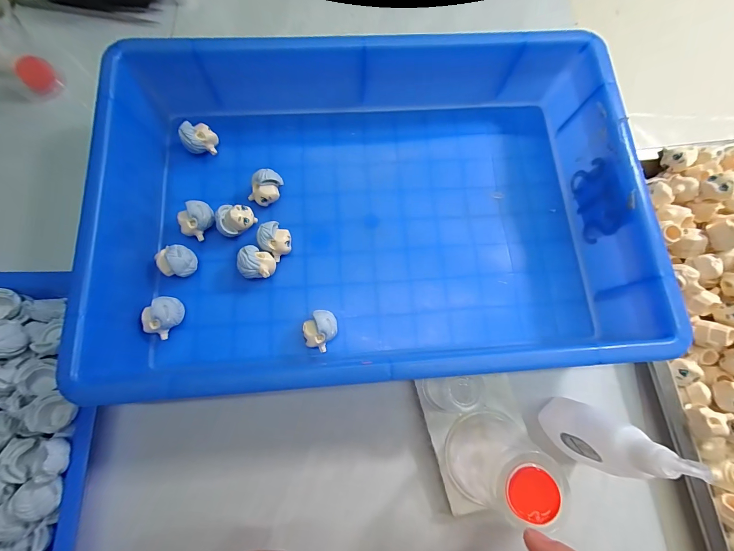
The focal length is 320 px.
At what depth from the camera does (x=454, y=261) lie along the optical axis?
259 millimetres

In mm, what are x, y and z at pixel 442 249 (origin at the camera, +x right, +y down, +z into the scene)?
(63, -22, 262)

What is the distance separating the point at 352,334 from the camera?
9.56 inches

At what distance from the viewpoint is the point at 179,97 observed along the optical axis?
0.857 ft

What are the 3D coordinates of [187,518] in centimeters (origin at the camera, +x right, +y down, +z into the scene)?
(-12.6, 17.1, 22.1)

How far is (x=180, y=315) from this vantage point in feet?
0.749

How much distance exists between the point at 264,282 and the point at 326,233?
0.063m

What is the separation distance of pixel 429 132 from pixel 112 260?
0.875ft

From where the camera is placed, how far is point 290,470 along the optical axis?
0.225 m

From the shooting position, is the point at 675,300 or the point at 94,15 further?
the point at 94,15

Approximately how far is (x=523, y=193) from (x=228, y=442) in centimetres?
30.9

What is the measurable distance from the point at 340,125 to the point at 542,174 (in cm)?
18.7

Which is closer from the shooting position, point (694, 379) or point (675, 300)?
point (675, 300)

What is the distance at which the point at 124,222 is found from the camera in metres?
0.219

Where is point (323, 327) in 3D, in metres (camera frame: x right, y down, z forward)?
(-0.030, 0.036, 0.220)

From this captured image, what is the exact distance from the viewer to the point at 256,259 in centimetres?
23.3

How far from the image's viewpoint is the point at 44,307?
0.229 metres

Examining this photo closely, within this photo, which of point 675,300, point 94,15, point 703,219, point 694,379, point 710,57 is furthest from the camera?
point 710,57

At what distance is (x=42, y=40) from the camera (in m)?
0.283

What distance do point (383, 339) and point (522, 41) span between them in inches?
9.86

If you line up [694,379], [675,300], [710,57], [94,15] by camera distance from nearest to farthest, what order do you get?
[675,300] < [694,379] < [94,15] < [710,57]

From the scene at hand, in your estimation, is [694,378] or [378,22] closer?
[694,378]

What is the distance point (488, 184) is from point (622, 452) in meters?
0.207
